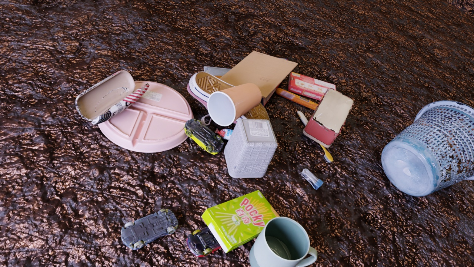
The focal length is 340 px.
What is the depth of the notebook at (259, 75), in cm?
96.0
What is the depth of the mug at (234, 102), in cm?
77.9
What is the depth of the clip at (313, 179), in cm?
81.8
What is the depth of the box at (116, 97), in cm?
75.5
